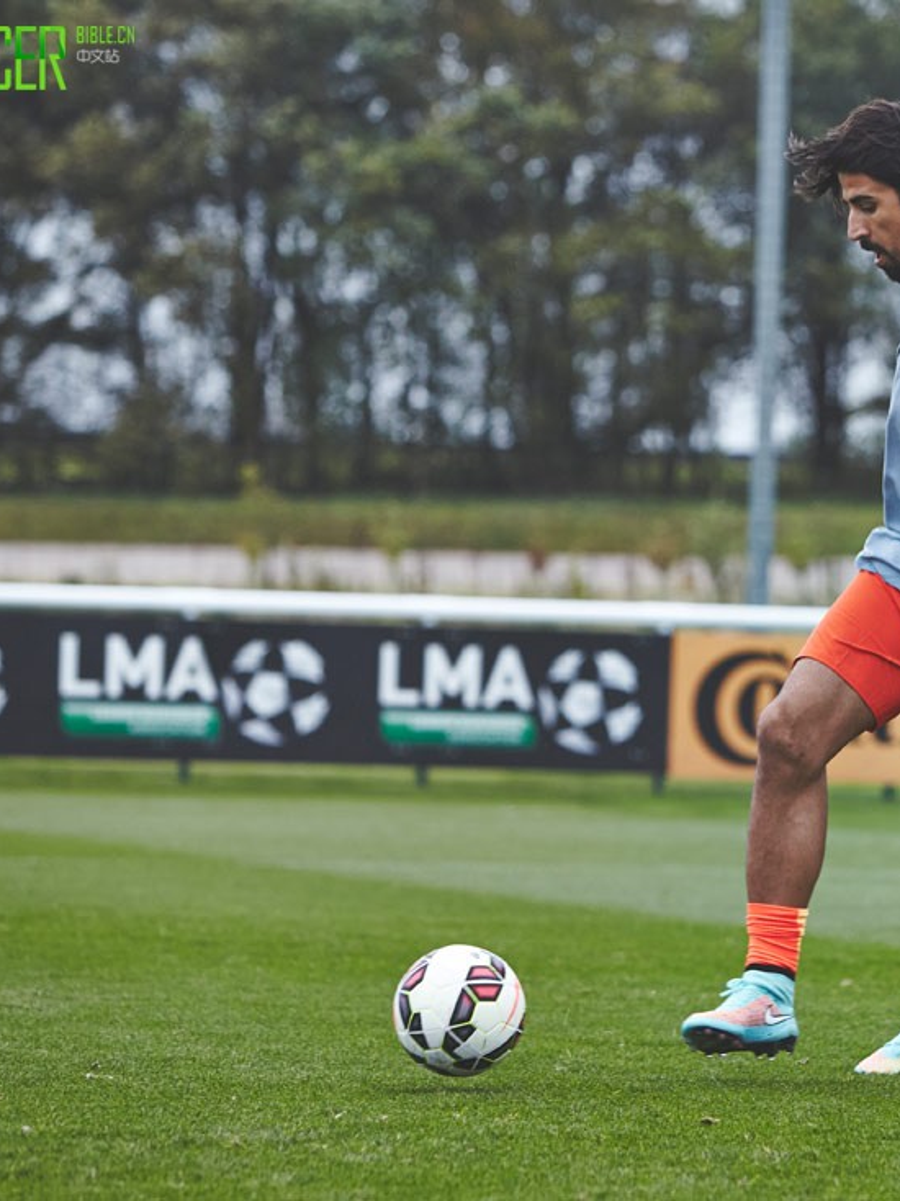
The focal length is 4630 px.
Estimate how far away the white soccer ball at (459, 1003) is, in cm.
944.5
